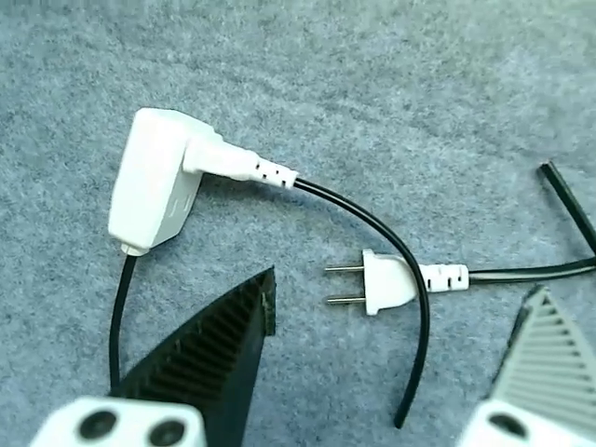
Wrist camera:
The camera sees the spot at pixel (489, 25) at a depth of 14.7 centimetres.
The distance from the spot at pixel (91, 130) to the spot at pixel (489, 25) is 15.9 centimetres.
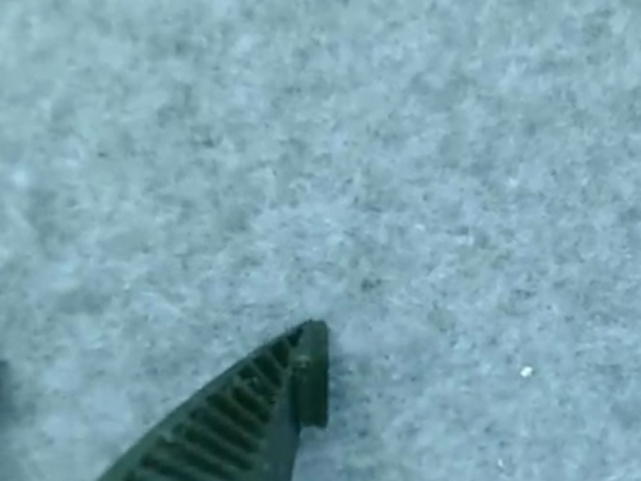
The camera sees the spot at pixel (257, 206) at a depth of 11.9 centimetres.
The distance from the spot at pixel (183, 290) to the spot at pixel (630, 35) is 9.4 centimetres.
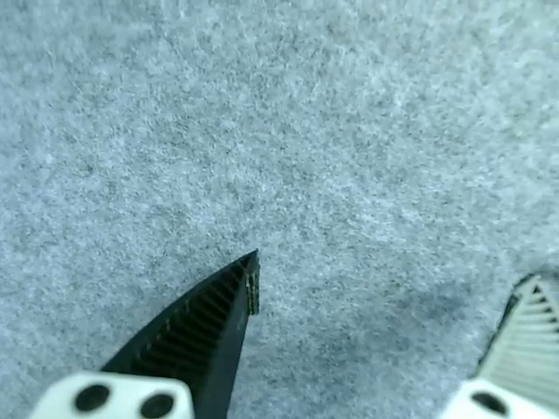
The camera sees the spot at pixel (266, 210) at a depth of 13.3 centimetres.
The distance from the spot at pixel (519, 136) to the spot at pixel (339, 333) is 8.6 centimetres.
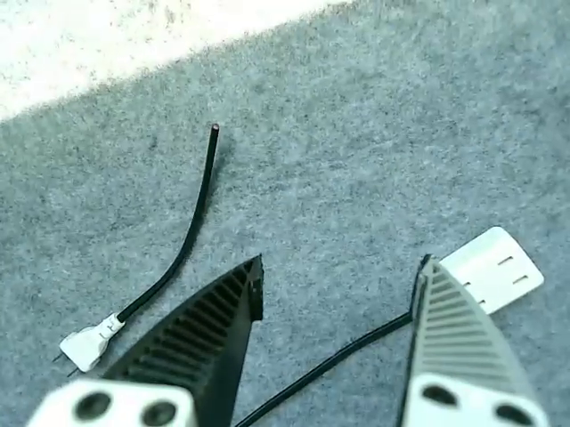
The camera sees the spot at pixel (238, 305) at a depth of 11.0 centimetres.
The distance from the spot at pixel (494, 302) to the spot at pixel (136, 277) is 19.0 centimetres.
